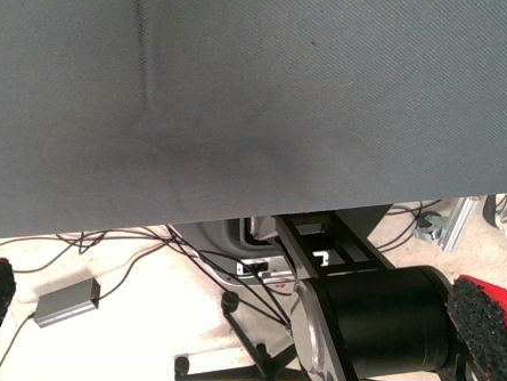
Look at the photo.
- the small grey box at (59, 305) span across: 9.8 cm
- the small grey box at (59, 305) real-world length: 22.2 cm
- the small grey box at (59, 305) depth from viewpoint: 139.6 cm
